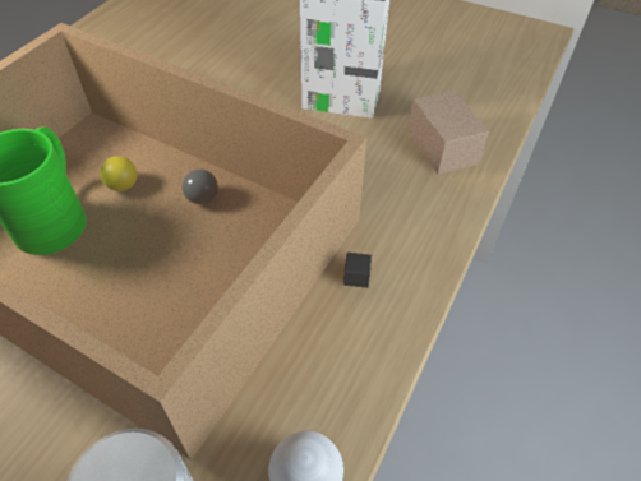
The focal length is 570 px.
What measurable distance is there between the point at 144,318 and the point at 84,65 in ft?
1.079

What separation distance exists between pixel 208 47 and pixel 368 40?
29.3 cm

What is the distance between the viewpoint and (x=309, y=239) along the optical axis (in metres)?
0.504

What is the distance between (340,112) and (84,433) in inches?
18.78

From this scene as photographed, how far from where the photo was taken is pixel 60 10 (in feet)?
6.670

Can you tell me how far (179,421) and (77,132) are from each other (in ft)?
1.482

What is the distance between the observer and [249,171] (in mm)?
645

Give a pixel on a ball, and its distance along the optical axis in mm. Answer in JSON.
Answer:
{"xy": [119, 174], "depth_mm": 617}

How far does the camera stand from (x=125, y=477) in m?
0.349

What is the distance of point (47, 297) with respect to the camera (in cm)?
55.5

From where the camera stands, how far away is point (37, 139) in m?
0.558

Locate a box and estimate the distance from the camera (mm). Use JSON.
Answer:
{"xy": [342, 37], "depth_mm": 652}

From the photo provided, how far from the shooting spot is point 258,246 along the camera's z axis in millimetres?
598

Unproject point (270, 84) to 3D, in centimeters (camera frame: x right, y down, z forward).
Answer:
(-7.0, -21.5, 77.7)

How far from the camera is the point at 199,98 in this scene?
23.56 inches

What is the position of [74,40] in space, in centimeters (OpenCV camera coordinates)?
(-28.2, -23.0, 64.0)
